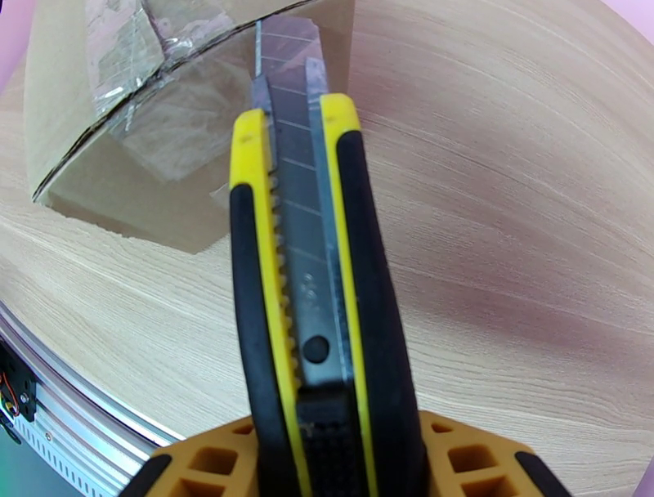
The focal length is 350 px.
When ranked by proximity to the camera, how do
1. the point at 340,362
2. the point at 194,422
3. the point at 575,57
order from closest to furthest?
the point at 340,362, the point at 194,422, the point at 575,57

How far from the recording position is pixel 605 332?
0.771 ft

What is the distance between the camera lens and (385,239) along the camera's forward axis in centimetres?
24.2

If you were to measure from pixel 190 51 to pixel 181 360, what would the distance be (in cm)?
22.5

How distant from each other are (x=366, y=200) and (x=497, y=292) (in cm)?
21.3

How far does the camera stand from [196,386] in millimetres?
233

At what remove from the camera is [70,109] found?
7.2cm

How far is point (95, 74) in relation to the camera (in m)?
0.073

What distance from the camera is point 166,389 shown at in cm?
23.2

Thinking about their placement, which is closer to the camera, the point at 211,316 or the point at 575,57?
the point at 211,316

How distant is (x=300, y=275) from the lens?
0.211 ft

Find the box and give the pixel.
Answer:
[123,123]

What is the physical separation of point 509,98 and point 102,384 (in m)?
0.444

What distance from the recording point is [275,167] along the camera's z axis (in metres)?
0.068

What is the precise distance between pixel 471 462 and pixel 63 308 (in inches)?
13.28

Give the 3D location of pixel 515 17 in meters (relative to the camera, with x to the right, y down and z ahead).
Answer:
(0.195, -0.263, 0.263)

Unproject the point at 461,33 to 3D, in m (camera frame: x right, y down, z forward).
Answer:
(0.118, -0.213, 0.258)

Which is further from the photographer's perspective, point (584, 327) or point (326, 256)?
point (584, 327)
